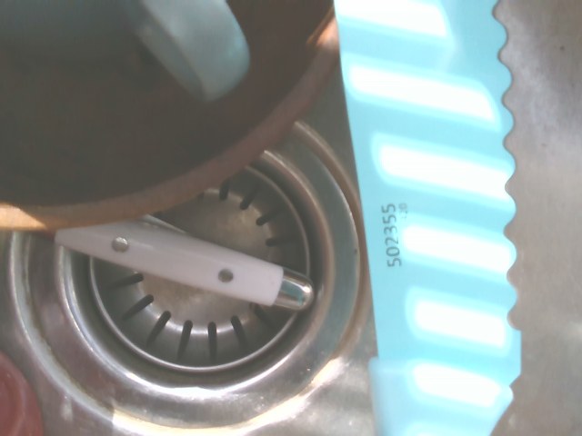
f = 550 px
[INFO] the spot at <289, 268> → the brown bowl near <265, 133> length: 7.3 cm
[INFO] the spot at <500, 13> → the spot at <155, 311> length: 16.3 cm
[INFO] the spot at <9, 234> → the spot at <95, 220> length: 6.6 cm
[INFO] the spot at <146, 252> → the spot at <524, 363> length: 13.6 cm
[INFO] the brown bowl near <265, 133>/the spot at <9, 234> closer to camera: The brown bowl near <265, 133>
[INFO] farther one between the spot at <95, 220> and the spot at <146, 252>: The spot at <146, 252>
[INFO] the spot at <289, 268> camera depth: 19.7 cm
